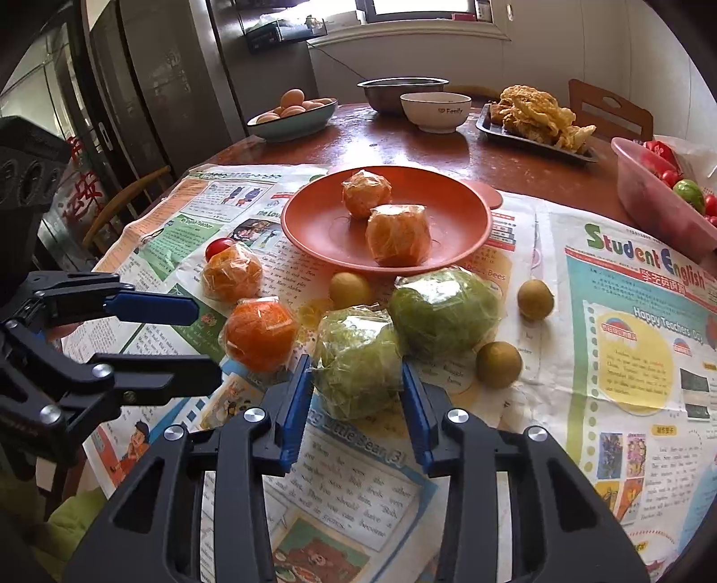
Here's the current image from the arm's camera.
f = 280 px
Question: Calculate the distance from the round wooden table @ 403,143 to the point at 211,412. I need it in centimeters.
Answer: 38.5

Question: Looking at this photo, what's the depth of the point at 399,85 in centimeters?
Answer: 37.6

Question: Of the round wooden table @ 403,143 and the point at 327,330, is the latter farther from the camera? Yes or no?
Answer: no

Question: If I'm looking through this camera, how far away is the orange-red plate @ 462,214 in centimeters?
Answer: 19.1

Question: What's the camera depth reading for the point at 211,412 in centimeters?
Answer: 13.2

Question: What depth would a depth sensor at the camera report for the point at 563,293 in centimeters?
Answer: 14.5

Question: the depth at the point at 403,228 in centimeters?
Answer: 14.9

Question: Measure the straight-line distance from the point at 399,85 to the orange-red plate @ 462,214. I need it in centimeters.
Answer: 36.0

